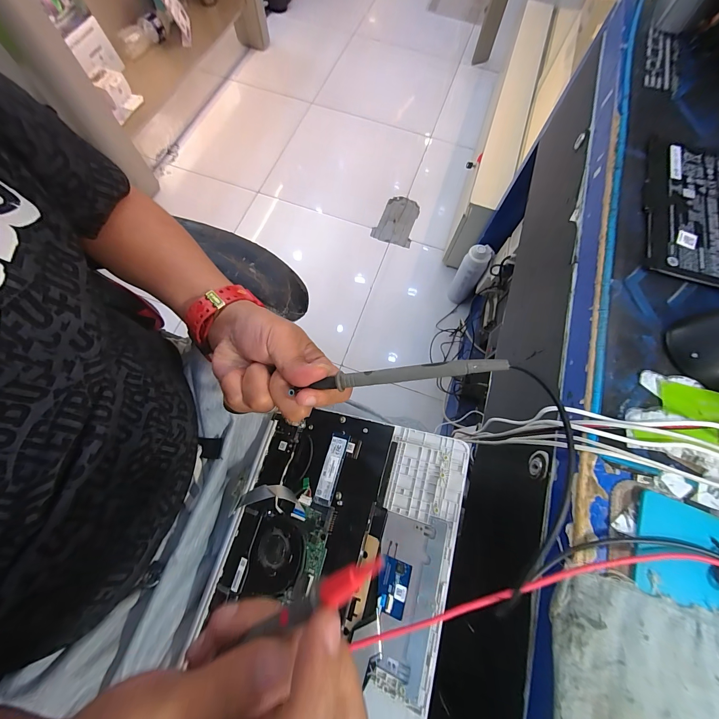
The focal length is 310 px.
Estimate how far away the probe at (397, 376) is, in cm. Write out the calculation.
Edges: (311, 383), (508, 361)
True size ≈ 13.2 cm
Size in the image = √((508 - 311)² + (383 - 361)²) = 198 px
Distance from the camera = focal length · true size / size in the image = 310 · 13.2 / 198 = 20.7 cm
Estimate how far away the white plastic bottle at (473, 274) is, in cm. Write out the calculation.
Edges: (486, 245), (452, 302)
True size ≈ 23.2 cm
Size in the image = √((486 - 452)² + (302 - 245)²) = 66 px
Distance from the camera = focal length · true size / size in the image = 310 · 23.2 / 66 = 109.0 cm
